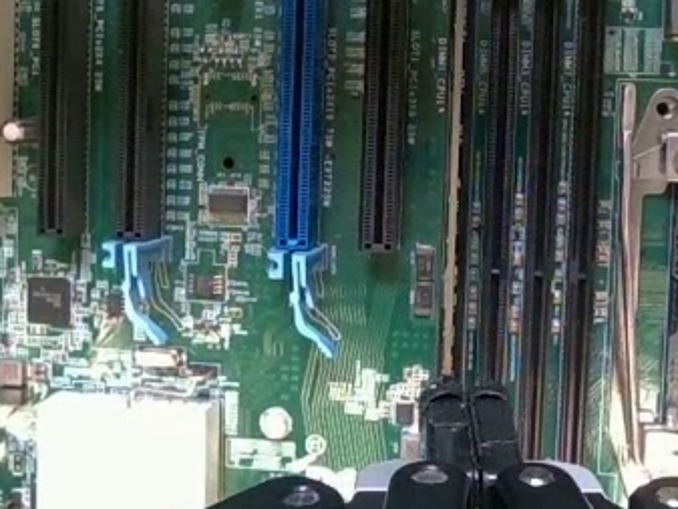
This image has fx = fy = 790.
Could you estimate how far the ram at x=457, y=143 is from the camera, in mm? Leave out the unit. 188
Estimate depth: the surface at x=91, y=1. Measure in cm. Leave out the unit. 20.1
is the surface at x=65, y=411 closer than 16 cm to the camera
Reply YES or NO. NO.
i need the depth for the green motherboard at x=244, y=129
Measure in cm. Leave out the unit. 20.0
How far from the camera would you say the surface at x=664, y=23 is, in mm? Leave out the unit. 178
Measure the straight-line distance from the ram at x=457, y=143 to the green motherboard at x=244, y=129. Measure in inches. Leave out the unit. 2.1
